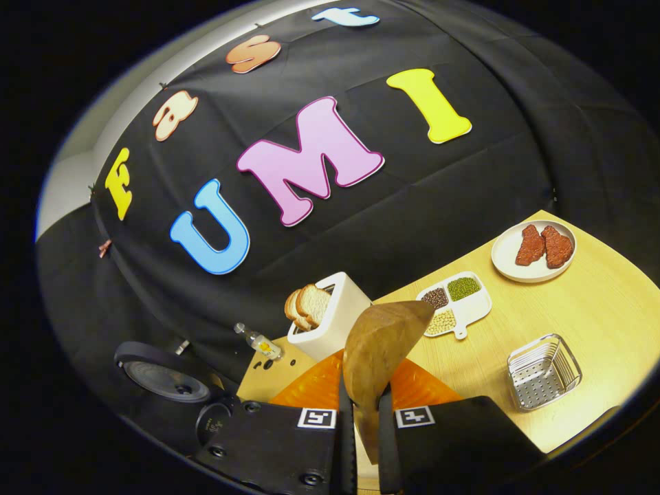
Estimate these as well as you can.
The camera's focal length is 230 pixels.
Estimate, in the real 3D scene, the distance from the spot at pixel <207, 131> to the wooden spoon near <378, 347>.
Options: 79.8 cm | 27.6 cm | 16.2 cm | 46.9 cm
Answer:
79.8 cm
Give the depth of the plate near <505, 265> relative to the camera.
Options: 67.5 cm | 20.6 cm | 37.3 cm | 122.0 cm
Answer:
37.3 cm
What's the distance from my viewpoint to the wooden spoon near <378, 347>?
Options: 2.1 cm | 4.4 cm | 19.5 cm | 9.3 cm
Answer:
9.3 cm
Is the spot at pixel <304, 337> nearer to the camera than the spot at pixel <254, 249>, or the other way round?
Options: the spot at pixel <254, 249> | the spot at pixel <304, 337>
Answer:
the spot at pixel <304, 337>
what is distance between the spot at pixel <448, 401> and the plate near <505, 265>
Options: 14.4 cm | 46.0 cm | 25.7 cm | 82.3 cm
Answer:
46.0 cm
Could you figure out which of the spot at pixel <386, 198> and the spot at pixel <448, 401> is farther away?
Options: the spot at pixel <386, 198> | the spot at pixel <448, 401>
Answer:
the spot at pixel <386, 198>
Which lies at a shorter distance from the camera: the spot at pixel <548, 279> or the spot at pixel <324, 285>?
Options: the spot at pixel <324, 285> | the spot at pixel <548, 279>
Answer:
the spot at pixel <548, 279>
